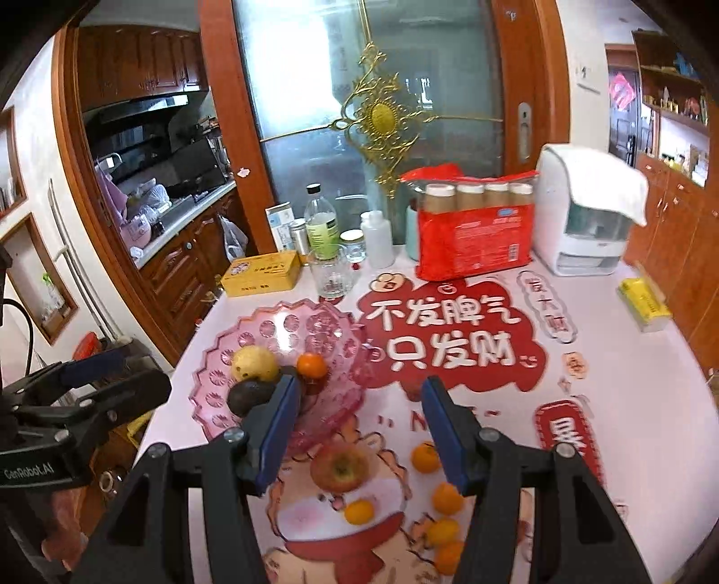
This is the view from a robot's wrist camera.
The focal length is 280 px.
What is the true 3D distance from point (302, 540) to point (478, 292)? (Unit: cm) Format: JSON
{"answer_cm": 52.2}
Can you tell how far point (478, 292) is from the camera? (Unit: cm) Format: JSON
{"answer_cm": 52.2}
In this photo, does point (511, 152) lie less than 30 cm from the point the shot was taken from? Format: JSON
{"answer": false}
